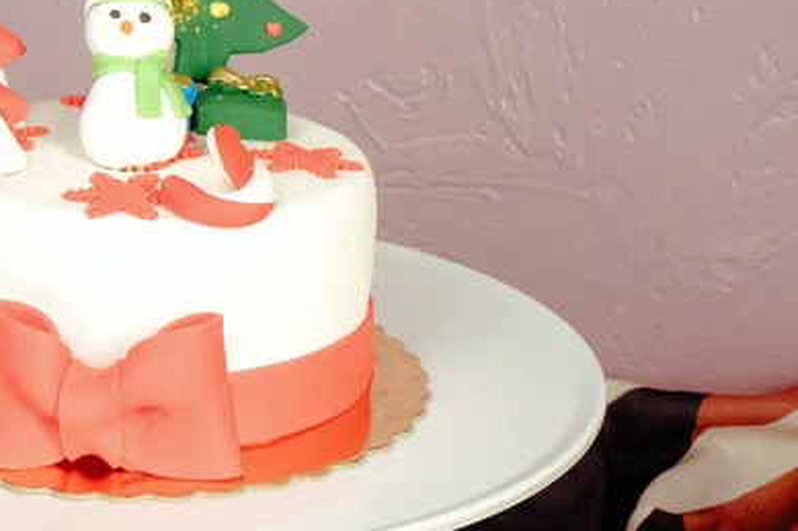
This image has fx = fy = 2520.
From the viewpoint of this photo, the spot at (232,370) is 44.2 in away.
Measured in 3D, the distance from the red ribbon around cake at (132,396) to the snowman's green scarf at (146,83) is 5.7 in.
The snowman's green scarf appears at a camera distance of 44.9 in.
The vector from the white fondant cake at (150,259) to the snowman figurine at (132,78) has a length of 3.8 in.
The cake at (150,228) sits 43.2 in from the camera.
